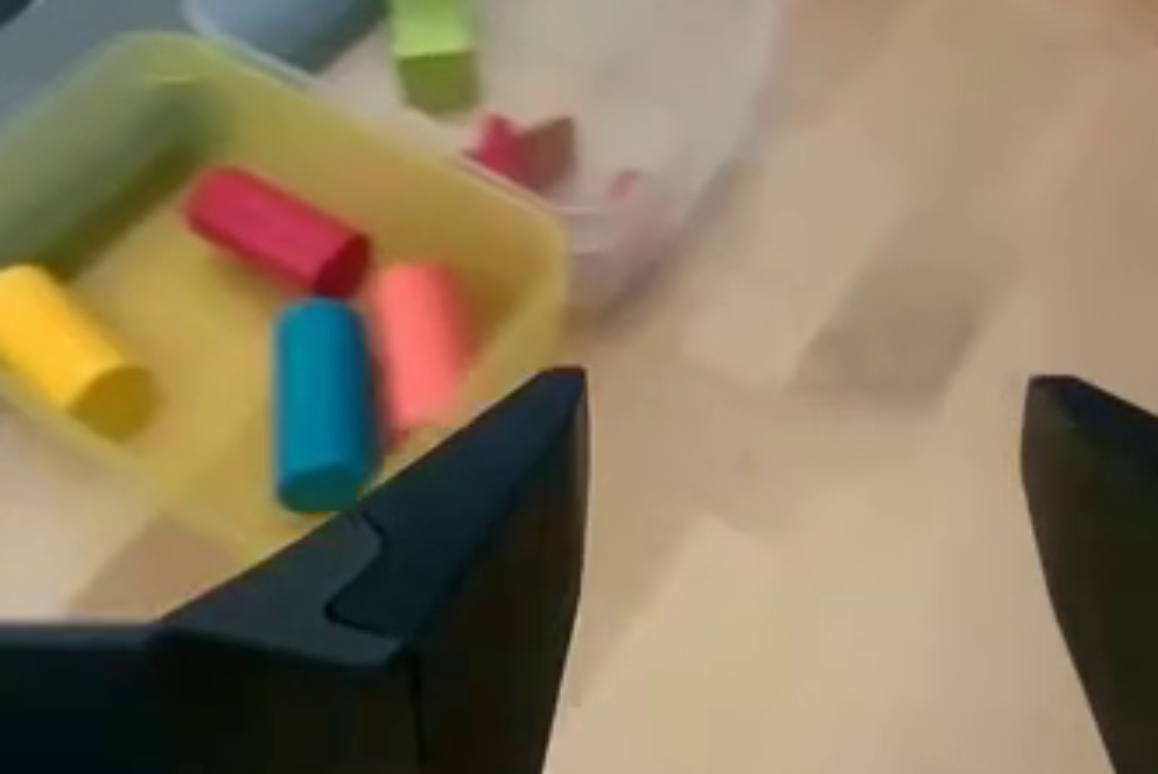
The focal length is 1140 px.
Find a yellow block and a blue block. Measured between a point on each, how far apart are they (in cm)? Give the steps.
Yellow block: pixel (29, 323), depth ≈ 35.6 cm
Blue block: pixel (327, 404), depth ≈ 34.7 cm
Gap in the image plane ≈ 10.0 cm
Depth gap = 35.6 - 34.7 = 0.9 cm
Straight-line distance = √(gap in the image plane² + depth gap²) = √(10.0² + 0.9²) = 10.0 cm
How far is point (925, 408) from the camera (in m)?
0.383
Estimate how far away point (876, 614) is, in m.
0.338
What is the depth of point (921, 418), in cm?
38.0
